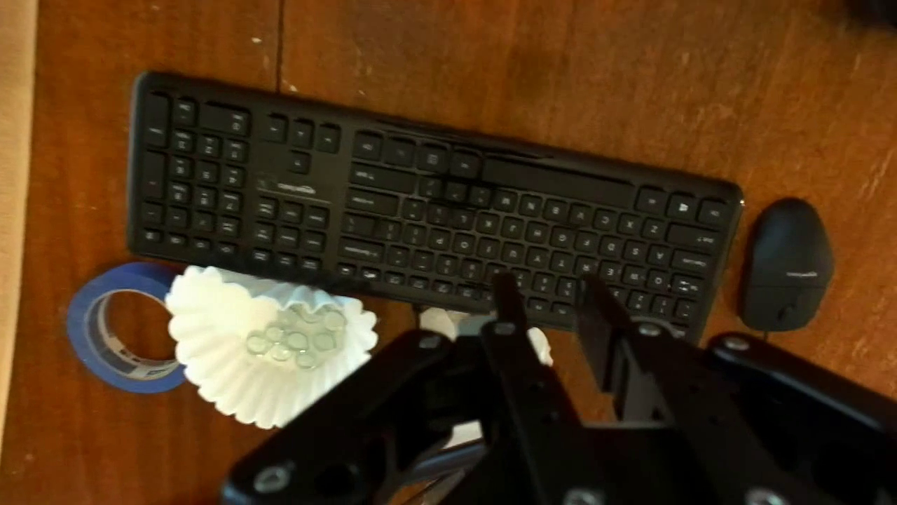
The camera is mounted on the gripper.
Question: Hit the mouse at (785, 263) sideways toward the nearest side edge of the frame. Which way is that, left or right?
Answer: Right

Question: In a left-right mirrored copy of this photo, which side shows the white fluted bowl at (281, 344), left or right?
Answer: Right

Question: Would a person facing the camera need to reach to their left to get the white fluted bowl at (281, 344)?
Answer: No

